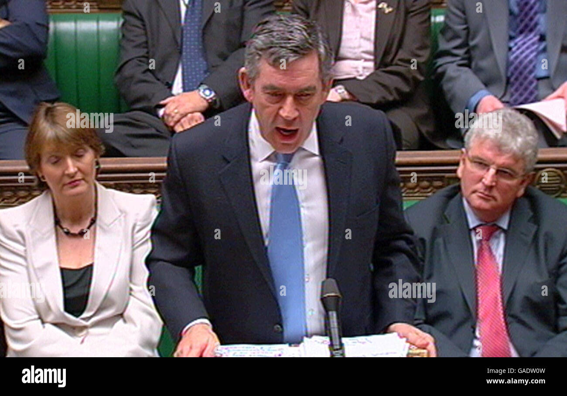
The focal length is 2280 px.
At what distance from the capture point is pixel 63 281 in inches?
178

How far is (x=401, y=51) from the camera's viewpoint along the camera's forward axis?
6133 mm

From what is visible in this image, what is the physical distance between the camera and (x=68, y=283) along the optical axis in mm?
4523

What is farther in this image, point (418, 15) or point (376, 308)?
point (418, 15)

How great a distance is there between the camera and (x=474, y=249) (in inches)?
185

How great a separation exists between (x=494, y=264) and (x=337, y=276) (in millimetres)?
894

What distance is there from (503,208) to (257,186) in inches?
39.2

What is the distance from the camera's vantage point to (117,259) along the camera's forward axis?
4543 millimetres

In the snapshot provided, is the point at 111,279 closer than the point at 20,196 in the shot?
Yes

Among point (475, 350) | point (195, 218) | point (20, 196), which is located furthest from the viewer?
point (20, 196)

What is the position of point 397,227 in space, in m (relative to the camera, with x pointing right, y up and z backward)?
(0.20, -0.05, -3.98)

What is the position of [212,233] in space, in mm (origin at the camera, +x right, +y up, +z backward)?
(-119, -59, -3822)

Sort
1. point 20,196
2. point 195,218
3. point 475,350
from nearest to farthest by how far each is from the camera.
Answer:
point 195,218, point 475,350, point 20,196

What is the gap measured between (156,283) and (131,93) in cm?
243

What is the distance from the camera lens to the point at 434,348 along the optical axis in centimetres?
355

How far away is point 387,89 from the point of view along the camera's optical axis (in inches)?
237

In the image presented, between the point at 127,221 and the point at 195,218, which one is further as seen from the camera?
the point at 127,221

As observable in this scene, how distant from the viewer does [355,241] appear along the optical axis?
3840mm

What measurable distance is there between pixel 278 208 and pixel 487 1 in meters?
2.32

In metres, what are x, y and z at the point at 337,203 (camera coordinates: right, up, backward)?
(0.09, -0.01, -3.83)

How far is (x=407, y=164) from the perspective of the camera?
553 cm

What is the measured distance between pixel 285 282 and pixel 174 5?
8.27 feet

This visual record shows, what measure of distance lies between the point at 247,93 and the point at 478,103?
6.89 ft
